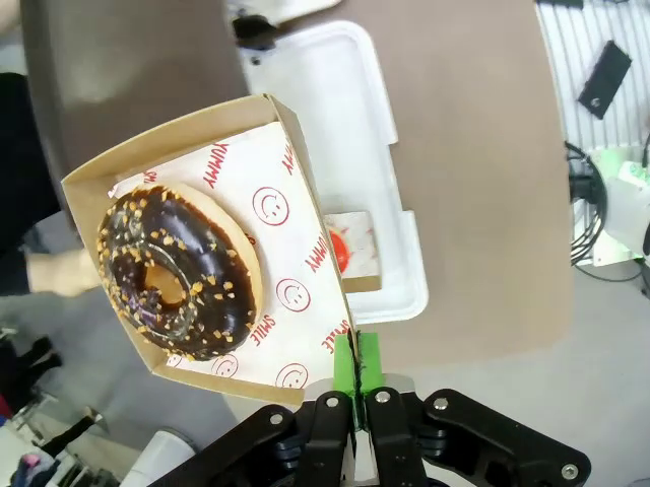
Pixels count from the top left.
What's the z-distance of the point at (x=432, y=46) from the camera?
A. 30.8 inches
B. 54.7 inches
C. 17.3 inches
C
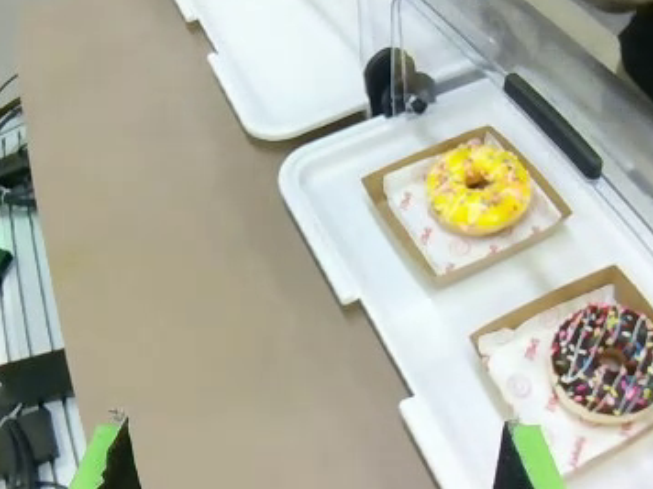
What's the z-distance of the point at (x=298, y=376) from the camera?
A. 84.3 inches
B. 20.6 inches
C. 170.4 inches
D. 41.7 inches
B
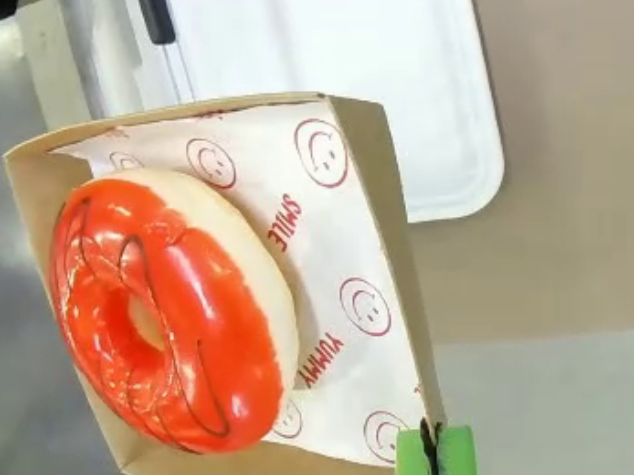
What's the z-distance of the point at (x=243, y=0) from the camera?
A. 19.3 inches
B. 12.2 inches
A
